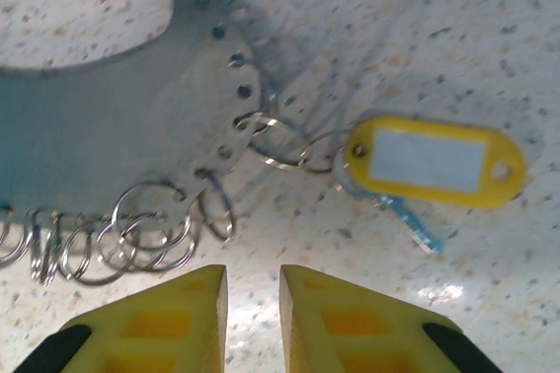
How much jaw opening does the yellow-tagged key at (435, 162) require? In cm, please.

2.2 cm

